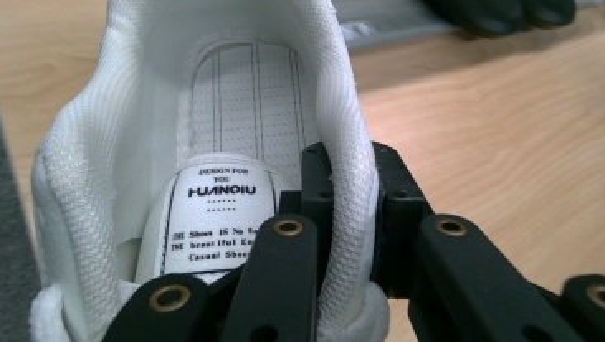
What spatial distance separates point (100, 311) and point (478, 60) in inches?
13.85

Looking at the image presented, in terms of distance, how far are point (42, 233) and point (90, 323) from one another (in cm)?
2.4

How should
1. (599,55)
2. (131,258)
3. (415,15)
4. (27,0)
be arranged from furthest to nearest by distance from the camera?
1. (599,55)
2. (415,15)
3. (27,0)
4. (131,258)

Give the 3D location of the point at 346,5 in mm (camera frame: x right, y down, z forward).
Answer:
(36, -136, 292)

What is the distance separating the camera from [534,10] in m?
0.33

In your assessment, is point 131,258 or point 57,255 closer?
point 57,255

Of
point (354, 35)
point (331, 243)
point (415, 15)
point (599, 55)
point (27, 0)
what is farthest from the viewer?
point (599, 55)

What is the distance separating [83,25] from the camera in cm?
21.7

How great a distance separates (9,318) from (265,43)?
32.02 inches

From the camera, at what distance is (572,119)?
34.2cm

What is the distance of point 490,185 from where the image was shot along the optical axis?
276mm

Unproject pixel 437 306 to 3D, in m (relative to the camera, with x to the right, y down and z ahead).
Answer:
(0.027, 0.027, 0.070)

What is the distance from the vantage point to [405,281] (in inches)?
3.41

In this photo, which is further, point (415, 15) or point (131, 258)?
point (415, 15)

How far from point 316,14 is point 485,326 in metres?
0.09

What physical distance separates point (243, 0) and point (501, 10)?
0.860 ft

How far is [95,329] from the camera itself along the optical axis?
3.19 inches

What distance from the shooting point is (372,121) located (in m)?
0.26

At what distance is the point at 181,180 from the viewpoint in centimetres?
12.1

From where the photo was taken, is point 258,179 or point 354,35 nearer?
point 258,179

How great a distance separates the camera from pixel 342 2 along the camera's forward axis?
293mm

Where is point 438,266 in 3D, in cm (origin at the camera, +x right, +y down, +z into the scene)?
(2.5, 1.8, 6.5)

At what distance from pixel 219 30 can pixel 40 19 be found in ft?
0.42
